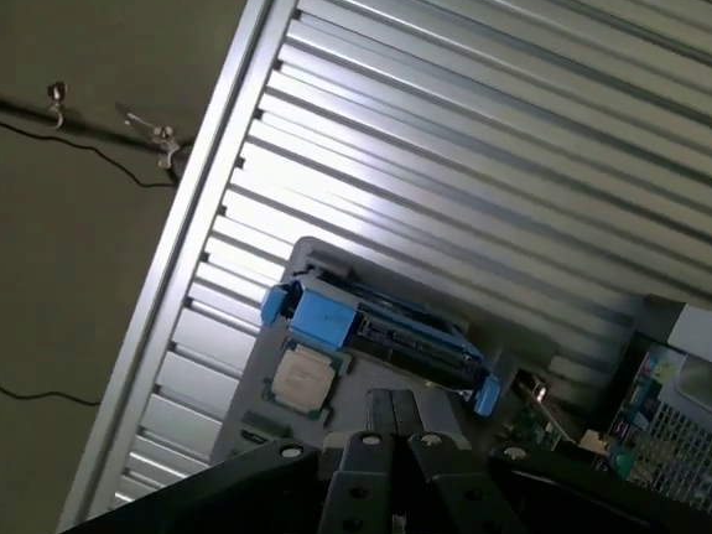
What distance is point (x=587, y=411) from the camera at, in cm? 38.5 centimeters.
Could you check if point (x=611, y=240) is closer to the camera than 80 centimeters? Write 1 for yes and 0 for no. 1
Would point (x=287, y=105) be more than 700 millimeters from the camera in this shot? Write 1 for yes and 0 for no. 0
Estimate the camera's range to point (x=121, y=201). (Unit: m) 1.270 meters.
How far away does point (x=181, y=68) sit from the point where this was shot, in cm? 123.7 centimeters.
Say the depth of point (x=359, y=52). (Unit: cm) 37.2 centimeters.
